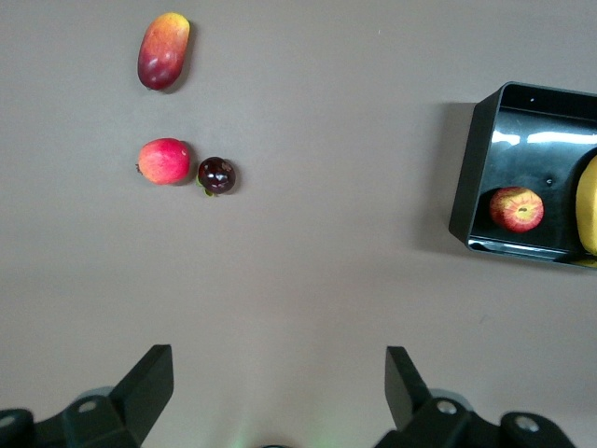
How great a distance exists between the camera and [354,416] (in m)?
0.688

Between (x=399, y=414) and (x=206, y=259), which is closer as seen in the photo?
(x=399, y=414)

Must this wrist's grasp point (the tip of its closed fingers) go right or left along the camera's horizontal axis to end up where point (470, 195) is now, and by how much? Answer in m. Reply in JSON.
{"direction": "right", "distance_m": 0.267}

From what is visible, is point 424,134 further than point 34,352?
No

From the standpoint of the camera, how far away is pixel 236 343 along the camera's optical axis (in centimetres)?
67.4

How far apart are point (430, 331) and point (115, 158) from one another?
641mm

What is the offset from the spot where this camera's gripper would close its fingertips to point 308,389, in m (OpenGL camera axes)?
(0.023, -0.244, -0.519)

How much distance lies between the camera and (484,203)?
61.6 cm

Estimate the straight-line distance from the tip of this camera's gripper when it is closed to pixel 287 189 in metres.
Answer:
0.478

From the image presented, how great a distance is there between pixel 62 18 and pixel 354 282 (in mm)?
661

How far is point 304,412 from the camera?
2.265 ft

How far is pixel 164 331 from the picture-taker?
0.675 metres

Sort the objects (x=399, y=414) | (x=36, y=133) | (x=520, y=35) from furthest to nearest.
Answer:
(x=36, y=133) > (x=520, y=35) > (x=399, y=414)

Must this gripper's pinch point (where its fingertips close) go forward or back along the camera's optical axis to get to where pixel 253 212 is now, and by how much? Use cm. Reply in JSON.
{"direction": "forward", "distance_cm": 46.8}

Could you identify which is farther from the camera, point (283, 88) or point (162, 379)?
point (283, 88)

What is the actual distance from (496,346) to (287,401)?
1.317ft

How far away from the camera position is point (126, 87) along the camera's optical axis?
60.7cm

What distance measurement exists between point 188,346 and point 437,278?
0.473 m

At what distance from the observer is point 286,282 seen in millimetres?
651

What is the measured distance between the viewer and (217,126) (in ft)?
2.005

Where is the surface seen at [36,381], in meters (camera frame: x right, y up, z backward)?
(-0.517, -0.300, -0.701)

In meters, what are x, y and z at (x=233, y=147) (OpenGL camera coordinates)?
(-0.116, 0.136, -0.616)

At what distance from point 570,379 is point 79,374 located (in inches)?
36.47

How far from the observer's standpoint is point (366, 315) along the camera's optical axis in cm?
65.5

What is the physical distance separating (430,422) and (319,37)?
23.81 inches

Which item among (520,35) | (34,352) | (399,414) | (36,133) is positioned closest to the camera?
(399,414)

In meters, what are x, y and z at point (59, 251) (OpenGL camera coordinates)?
(-0.444, -0.043, -0.657)
